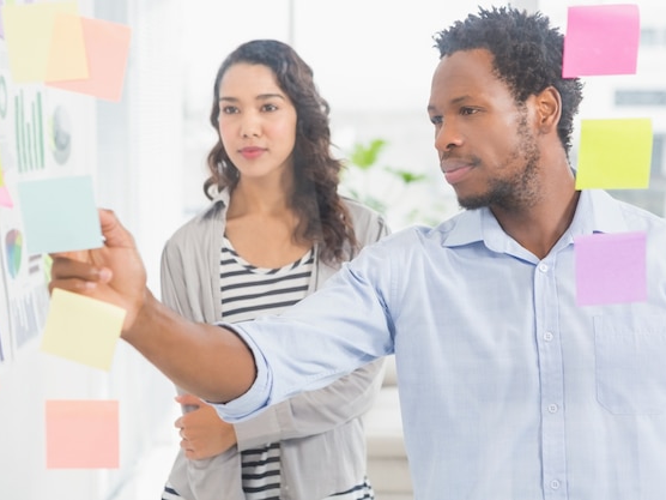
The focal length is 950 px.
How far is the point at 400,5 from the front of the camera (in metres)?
3.76

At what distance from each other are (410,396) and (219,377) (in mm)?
271

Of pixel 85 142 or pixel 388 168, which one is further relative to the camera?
pixel 388 168

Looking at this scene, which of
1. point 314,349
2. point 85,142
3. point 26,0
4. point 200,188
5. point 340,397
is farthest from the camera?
point 200,188

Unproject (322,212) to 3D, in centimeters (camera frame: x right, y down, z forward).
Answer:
(-2, -6, 156)

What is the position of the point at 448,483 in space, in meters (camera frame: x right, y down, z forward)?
(0.13, 0.27, 1.09)

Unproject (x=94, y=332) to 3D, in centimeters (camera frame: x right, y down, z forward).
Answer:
(-21, 7, 82)

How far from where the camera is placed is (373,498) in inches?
61.1

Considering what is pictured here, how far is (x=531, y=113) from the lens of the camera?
1.15 meters

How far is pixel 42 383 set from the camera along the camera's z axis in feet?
7.29

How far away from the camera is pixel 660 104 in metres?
4.22

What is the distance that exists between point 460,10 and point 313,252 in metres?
2.28

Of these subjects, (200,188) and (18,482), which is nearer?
(18,482)

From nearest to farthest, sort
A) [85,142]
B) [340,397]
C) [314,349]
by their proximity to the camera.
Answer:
[314,349]
[340,397]
[85,142]

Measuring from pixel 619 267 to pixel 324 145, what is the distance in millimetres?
767

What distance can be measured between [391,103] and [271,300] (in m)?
2.68

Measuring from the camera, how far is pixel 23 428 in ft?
6.67

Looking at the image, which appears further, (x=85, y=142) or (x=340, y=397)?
(x=85, y=142)

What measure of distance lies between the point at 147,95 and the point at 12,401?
1473mm

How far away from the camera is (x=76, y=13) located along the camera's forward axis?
2.92ft

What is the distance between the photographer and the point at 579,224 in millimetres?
1148

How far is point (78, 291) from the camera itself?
0.81m

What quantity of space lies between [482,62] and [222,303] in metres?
0.56
